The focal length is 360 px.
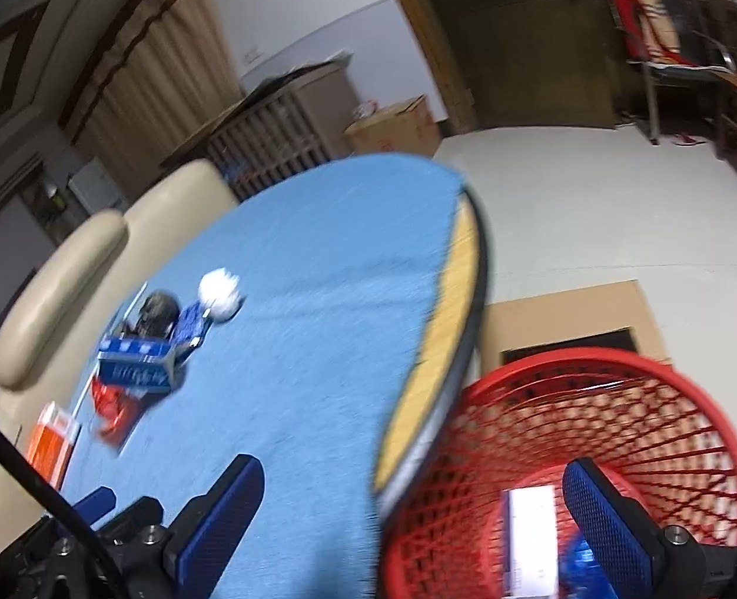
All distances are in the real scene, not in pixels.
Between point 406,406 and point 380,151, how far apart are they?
2201 millimetres

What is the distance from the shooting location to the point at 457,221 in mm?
324

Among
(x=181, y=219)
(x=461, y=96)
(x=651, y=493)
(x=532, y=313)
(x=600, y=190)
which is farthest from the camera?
(x=461, y=96)

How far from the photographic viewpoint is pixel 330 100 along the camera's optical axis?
80.67 inches

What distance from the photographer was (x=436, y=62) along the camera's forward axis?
198.8cm

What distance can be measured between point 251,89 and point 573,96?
2350 millimetres

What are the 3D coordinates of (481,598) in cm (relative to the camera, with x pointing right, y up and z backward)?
(8.4, -23.5, -20.3)

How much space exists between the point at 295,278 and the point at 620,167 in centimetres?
166.4

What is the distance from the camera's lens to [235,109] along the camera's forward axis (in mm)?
1894

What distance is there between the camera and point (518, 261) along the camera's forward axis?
1161mm

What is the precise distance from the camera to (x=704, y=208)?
912 millimetres

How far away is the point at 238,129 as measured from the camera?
2053 mm

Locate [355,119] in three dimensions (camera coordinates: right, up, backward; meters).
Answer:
(-0.118, 1.231, -2.255)

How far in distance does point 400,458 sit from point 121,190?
486.5 cm

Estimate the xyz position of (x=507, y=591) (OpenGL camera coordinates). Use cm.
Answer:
(10.8, -23.5, -20.7)

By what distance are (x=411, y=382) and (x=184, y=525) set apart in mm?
164

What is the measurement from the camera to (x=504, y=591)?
208 mm

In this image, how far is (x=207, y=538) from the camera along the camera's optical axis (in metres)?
0.07

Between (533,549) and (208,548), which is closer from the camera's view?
(208,548)

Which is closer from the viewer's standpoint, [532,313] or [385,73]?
[532,313]

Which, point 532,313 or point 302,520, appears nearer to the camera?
point 302,520

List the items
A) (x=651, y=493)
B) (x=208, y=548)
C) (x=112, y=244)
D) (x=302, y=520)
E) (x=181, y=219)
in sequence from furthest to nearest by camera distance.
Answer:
1. (x=181, y=219)
2. (x=112, y=244)
3. (x=651, y=493)
4. (x=302, y=520)
5. (x=208, y=548)

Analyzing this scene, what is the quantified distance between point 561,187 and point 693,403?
148.3cm
